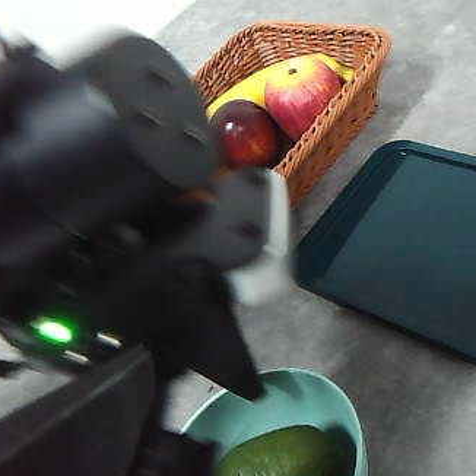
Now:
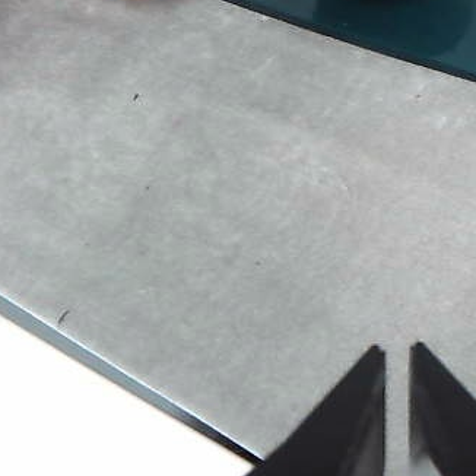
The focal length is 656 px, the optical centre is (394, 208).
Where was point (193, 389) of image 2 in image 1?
out of view
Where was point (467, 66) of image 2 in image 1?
out of view
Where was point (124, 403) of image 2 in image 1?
out of view
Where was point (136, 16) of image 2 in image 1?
hidden
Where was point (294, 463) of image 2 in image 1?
on the gripper
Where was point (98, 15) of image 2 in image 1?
hidden
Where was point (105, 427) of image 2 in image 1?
out of view
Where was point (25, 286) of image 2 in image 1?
out of view
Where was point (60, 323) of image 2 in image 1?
out of view
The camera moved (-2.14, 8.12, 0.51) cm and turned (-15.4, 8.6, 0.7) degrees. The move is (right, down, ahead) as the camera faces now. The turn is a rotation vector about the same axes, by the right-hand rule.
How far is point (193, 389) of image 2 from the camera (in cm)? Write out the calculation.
In image 1: out of view, so can't triangulate
Depth by eye ≈ 35.2 cm
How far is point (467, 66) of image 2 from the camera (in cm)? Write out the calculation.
In image 1: out of view, so can't triangulate
Depth by eye ≈ 41.6 cm
